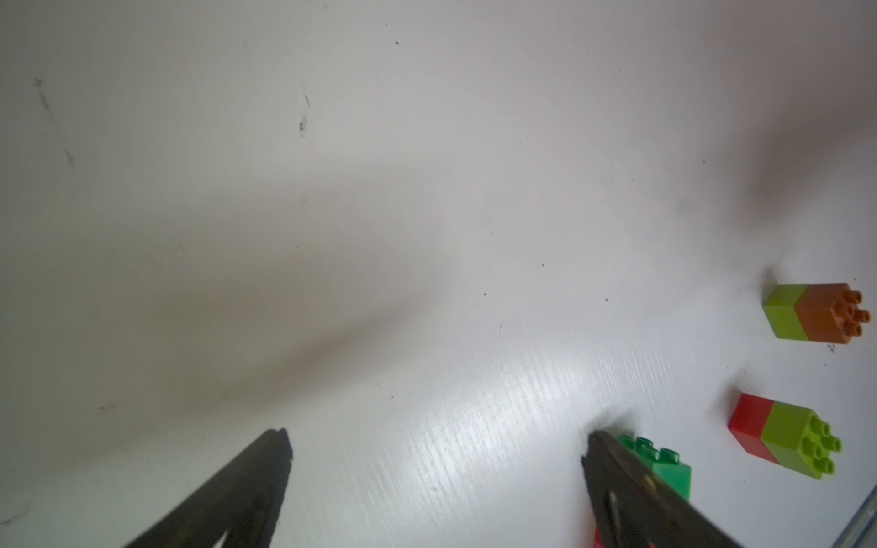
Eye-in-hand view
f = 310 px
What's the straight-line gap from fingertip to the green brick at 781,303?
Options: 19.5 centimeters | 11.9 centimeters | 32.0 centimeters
32.0 centimeters
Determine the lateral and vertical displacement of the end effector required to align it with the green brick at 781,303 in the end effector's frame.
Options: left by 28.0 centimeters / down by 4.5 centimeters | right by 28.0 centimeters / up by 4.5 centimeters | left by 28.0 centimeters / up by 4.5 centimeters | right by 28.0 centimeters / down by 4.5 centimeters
right by 28.0 centimeters / down by 4.5 centimeters
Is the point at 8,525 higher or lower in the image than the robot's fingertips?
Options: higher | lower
lower
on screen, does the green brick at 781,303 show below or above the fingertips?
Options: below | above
above
